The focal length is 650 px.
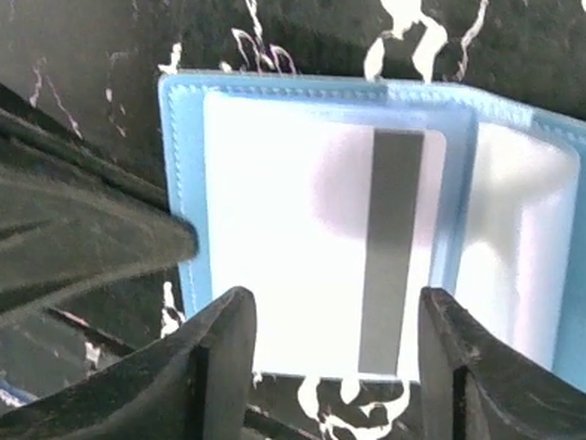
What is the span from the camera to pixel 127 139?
234mm

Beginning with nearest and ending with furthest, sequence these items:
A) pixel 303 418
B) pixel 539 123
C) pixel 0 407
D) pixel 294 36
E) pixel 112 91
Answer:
1. pixel 539 123
2. pixel 294 36
3. pixel 112 91
4. pixel 303 418
5. pixel 0 407

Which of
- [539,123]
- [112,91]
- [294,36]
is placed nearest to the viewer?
[539,123]

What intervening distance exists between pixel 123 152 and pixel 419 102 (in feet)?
0.388

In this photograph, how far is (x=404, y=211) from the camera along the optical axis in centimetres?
17.6

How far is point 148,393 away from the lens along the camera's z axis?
0.282ft

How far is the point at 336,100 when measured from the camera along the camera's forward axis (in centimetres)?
16.4

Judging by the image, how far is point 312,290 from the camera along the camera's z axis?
0.191m

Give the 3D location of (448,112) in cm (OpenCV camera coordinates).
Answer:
(4.0, -2.7, 16.2)

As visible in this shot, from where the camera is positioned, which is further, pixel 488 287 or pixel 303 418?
pixel 303 418

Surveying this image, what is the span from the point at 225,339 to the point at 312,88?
78 mm

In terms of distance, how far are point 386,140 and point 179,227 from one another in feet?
0.207

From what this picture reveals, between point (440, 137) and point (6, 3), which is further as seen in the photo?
point (6, 3)

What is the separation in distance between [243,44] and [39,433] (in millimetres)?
148

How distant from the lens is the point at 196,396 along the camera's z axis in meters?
0.091

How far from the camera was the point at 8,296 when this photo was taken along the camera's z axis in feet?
0.597

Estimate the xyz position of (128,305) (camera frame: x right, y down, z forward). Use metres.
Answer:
(-0.067, 0.035, 0.277)

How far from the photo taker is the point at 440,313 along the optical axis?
0.388 ft

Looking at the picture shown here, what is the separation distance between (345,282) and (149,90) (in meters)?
0.093

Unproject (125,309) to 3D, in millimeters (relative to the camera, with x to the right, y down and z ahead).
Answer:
(-69, 37, 279)

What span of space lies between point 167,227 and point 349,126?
5.9 cm

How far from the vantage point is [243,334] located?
127 mm
